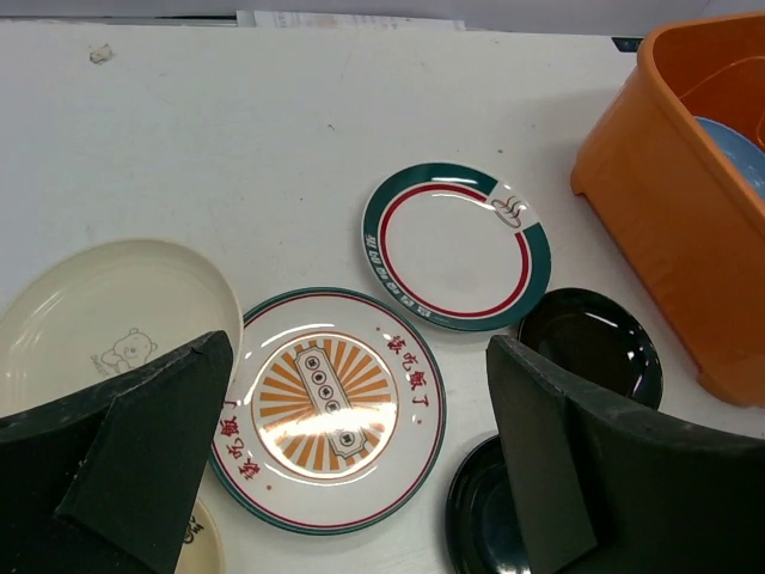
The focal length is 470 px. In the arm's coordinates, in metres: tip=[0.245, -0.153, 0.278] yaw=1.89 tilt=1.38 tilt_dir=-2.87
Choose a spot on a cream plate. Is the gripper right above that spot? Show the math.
Cream plate: at (97, 316)
Going straight down, the gripper lands at: (296, 463)
Offset right in the picture ≈ -0.176 m
Offset up in the picture ≈ 0.111 m
Picture right, in the arm's axes = (cos(yaw), sin(yaw)) = (cos(1.89), sin(1.89)) = (-0.314, 0.949)
Picture up, in the arm's axes = (-sin(yaw), cos(yaw)) = (-0.949, -0.314)
Move = offset right · picture right + offset up · picture up = -0.176 · (-0.314, 0.949) + 0.111 · (-0.949, -0.314) = (-0.050, -0.202) m
Goal = tip + move = (0.245, -0.153) + (-0.050, -0.202) = (0.195, -0.355) m
Distance to move = √((-0.050)² + (-0.202)²) = 0.208 m
Lined up (within 0.02 m)? 0.208 ≥ 0.02, so no
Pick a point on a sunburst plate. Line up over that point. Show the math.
Sunburst plate: at (325, 408)
Going straight down, the gripper lands at: (296, 463)
Offset right in the picture ≈ 0.021 m
Offset up in the picture ≈ 0.044 m
Picture right, in the arm's axes = (cos(yaw), sin(yaw)) = (cos(1.89), sin(1.89)) = (-0.314, 0.949)
Picture up, in the arm's axes = (-sin(yaw), cos(yaw)) = (-0.949, -0.314)
Move = offset right · picture right + offset up · picture up = 0.021 · (-0.314, 0.949) + 0.044 · (-0.949, -0.314) = (-0.048, 0.006) m
Goal = tip + move = (0.245, -0.153) + (-0.048, 0.006) = (0.197, -0.147) m
Distance to move = √((-0.048)² + 0.006²) = 0.048 m
Lined up to begin with (within 0.02 m)? 0.048 ≥ 0.02, so no
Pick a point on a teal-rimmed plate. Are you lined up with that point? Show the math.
Teal-rimmed plate: at (454, 245)
Going straight down, the gripper lands at: (296, 463)
Offset right in the picture ≈ 0.146 m
Offset up in the picture ≈ 0.220 m
Picture right, in the arm's axes = (cos(yaw), sin(yaw)) = (cos(1.89), sin(1.89)) = (-0.314, 0.949)
Picture up, in the arm's axes = (-sin(yaw), cos(yaw)) = (-0.949, -0.314)
Move = offset right · picture right + offset up · picture up = 0.146 · (-0.314, 0.949) + 0.220 · (-0.949, -0.314) = (-0.255, 0.069) m
Goal = tip + move = (0.245, -0.153) + (-0.255, 0.069) = (-0.010, -0.084) m
Distance to move = √((-0.255)² + 0.069²) = 0.264 m
Lined up (within 0.02 m)? 0.264 ≥ 0.02, so no
